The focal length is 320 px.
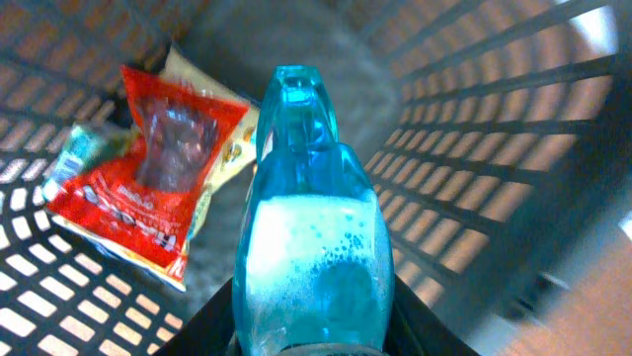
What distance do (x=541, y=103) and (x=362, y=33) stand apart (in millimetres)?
191

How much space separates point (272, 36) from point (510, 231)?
287 millimetres

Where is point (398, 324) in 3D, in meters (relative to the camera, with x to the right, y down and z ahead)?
(0.019, 0.034, 0.074)

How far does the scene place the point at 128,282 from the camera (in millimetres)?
331

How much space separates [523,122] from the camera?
7.99 inches

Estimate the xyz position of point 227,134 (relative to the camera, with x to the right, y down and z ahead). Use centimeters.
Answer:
(-7.9, -3.9, 28.2)

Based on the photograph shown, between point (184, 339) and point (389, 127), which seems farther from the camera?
point (389, 127)

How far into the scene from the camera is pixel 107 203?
0.866 ft

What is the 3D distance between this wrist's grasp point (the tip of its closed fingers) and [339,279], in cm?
3.5

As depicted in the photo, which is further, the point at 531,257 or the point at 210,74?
the point at 210,74

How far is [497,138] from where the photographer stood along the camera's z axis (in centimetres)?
21.5

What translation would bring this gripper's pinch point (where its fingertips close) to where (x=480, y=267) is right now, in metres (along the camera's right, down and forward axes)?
(0.085, 0.012, 0.069)

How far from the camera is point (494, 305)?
0.146 metres

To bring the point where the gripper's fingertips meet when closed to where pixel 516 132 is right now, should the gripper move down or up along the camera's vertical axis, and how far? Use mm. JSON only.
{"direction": "up", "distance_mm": 64}

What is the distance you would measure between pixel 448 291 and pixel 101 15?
276 mm

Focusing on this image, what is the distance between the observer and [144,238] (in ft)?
0.895

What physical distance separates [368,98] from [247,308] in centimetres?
32.8

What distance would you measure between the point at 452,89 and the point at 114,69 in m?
0.288

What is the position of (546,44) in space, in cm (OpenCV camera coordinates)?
(13.9, -8.1, 19.3)

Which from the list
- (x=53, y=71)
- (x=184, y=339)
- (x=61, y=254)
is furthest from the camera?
(x=61, y=254)

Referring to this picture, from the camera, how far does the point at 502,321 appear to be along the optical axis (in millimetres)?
141

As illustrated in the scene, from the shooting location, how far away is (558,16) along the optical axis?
0.181 metres

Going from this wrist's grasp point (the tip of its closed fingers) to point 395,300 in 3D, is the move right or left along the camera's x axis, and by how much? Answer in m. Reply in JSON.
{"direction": "right", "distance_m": 0.020}

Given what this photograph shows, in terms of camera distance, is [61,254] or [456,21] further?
[61,254]

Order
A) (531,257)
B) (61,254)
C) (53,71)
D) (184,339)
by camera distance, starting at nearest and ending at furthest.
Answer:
(184,339) → (531,257) → (53,71) → (61,254)

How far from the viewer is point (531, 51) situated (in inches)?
7.97

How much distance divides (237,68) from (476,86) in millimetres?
230
